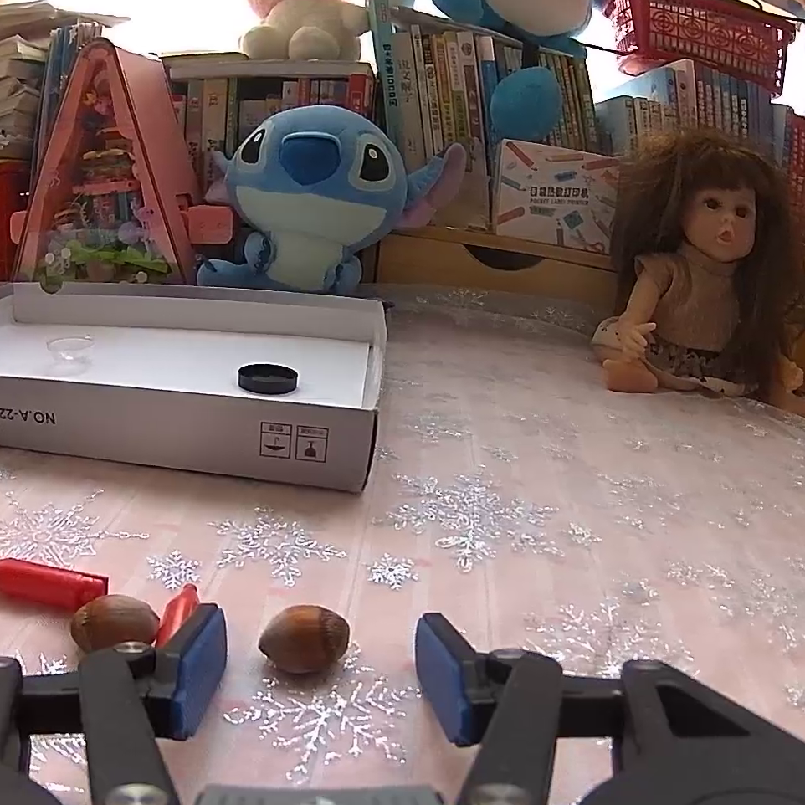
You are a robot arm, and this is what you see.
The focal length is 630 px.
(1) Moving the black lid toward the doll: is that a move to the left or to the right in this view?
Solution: right
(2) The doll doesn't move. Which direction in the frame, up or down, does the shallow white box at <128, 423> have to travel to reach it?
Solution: up
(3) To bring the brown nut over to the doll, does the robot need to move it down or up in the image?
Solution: up
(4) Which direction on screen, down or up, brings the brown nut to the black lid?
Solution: up
